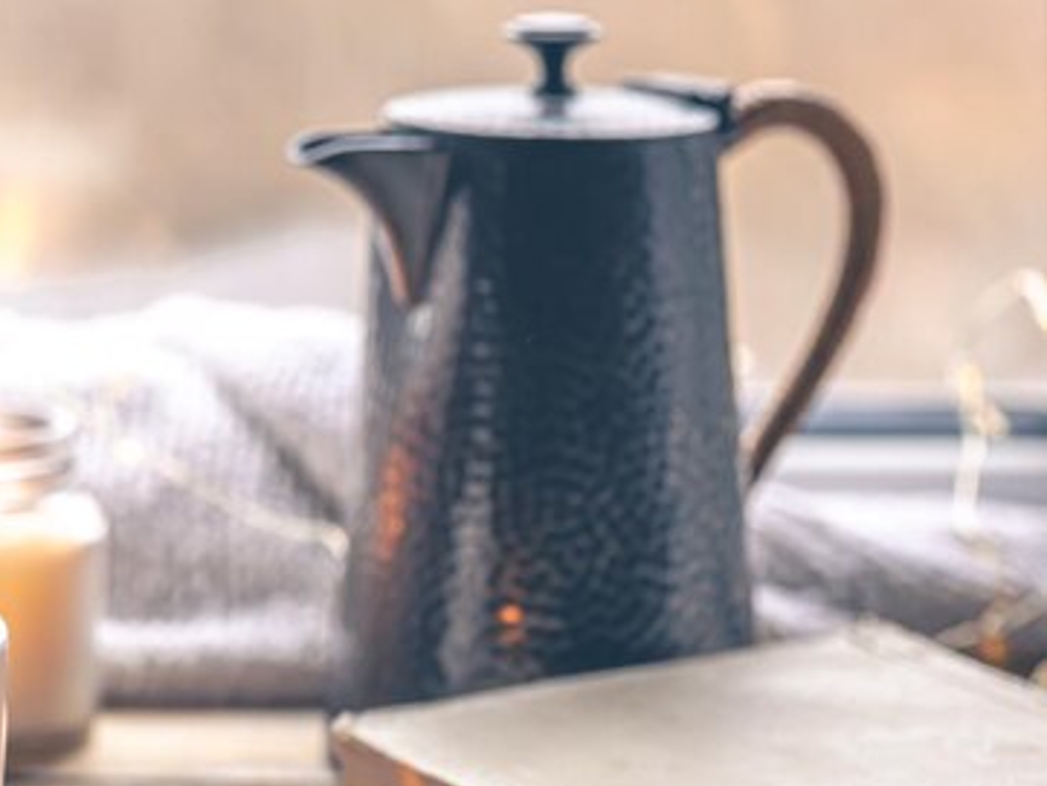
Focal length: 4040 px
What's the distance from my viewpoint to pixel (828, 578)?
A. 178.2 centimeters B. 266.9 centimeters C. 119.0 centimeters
C. 119.0 centimeters

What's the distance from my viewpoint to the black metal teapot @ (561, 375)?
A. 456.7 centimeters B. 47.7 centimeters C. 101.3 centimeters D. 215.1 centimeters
C. 101.3 centimeters

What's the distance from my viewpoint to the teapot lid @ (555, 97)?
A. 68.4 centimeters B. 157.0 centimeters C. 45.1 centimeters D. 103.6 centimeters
D. 103.6 centimeters

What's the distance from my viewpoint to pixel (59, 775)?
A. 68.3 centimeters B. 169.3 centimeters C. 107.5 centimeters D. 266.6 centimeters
C. 107.5 centimeters

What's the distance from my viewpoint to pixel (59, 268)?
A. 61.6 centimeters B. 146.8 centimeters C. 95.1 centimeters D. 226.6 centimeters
B. 146.8 centimeters

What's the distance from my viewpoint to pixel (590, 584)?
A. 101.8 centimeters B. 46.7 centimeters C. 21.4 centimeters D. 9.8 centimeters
A. 101.8 centimeters

